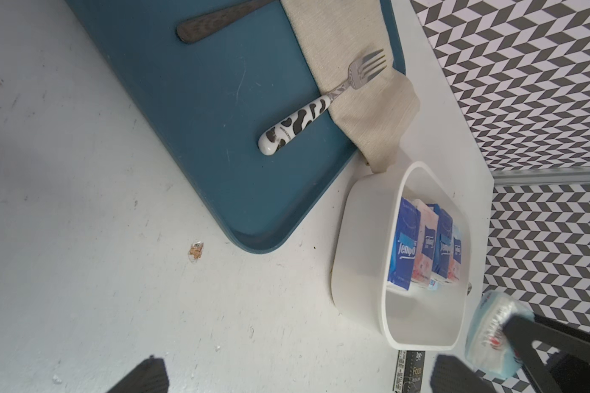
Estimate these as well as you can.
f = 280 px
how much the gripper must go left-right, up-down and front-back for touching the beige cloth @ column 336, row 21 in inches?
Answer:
2.1 inches right, 4.2 inches up, 9.7 inches forward
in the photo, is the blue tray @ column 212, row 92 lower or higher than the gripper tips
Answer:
higher
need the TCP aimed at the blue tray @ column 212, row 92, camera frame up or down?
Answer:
up
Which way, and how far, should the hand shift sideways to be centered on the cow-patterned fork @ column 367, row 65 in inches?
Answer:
3.6 inches right
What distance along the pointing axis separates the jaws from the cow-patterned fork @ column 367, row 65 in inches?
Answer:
10.3 inches
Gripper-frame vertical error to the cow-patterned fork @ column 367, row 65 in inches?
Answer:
2.7 inches up
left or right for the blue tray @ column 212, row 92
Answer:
left
